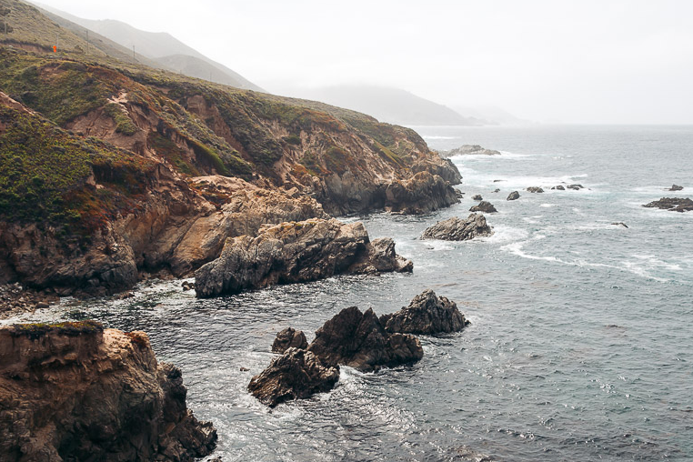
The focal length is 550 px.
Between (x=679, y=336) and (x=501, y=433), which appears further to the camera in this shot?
(x=679, y=336)

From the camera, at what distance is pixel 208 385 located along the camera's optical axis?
130 ft

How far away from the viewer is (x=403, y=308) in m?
50.4

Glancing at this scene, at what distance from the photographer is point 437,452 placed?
3167cm

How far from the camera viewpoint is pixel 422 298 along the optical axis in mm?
51019

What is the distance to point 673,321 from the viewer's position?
51.1 meters

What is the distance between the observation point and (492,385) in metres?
39.9

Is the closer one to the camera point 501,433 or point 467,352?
point 501,433

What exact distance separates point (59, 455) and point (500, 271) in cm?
5553

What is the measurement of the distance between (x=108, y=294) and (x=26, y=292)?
24.5ft

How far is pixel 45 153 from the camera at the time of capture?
227 feet

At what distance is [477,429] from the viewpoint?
3400cm

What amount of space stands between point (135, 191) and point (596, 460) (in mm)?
59619

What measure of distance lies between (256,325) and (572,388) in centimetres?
2814

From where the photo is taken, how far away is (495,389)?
129ft

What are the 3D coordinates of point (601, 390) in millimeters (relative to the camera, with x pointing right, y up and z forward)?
(18222, -11417, 38507)

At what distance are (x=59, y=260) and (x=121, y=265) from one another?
19.8ft

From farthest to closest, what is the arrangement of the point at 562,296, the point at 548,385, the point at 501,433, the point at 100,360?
the point at 562,296, the point at 548,385, the point at 501,433, the point at 100,360

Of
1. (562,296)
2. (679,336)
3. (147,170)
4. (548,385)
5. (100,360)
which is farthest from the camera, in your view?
(147,170)

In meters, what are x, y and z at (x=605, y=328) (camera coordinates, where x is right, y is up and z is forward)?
(23.85, -9.04, 49.88)

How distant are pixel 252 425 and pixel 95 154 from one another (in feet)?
170

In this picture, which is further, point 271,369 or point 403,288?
point 403,288

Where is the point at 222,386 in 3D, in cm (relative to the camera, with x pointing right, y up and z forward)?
(-896, -1123, 3957)
